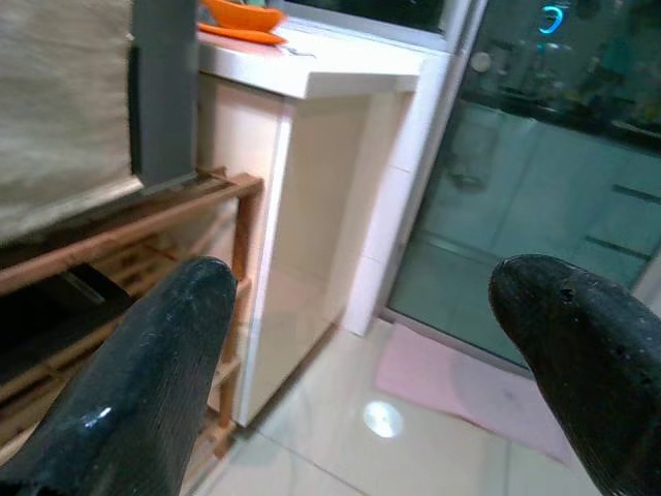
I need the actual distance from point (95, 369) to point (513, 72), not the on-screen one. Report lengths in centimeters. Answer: 112.9 centimeters
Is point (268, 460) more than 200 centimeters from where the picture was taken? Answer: no
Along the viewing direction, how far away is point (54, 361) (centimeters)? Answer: 45.9 centimeters
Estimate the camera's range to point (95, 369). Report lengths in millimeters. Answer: 60 millimeters
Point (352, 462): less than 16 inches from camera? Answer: no
